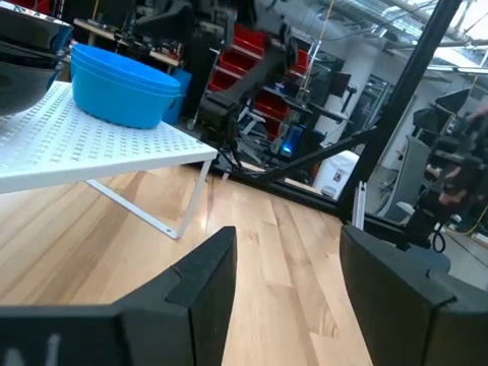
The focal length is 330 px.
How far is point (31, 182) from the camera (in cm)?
20.5
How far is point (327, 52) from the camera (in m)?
4.358
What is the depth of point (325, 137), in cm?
359.3
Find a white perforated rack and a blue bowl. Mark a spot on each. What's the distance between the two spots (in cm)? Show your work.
White perforated rack: at (47, 146), depth ≈ 24.4 cm
Blue bowl: at (130, 107), depth ≈ 34.1 cm
Gap in the image plane ≈ 5.8 cm
Depth gap = 34.1 − 24.4 = 9.7 cm
Total distance = √(gap in the image plane² + depth gap²) = √(5.8² + 9.7²) = 11.3 cm
